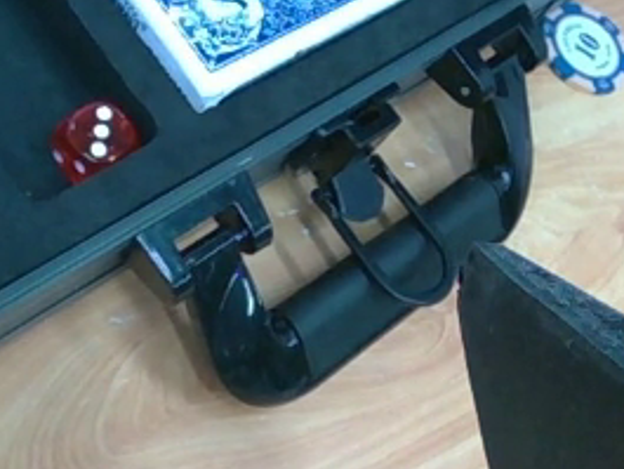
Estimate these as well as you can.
whether the point at (x=8, y=302) is farther from the viewer than the point at (x=319, y=434)
Return a boolean.
false

How much larger is the depth of the point at (x=552, y=81) than that of the point at (x=425, y=253)?
roughly 8.0 centimetres

Based on this photo, what's the distance between the point at (x=166, y=67) and the point at (x=425, y=253)?
roughly 10.0 centimetres

i need the depth for the point at (x=149, y=463)
roughly 28.1 centimetres

Which of these is closer to the viewer: the point at (x=166, y=67) or the point at (x=302, y=194)?
the point at (x=166, y=67)

Any idea how far the point at (x=302, y=194) is from the point at (x=319, y=434)?
roughly 7.3 centimetres

what is distance between the point at (x=8, y=302) and the point at (x=149, y=463)
roughly 7.3 centimetres

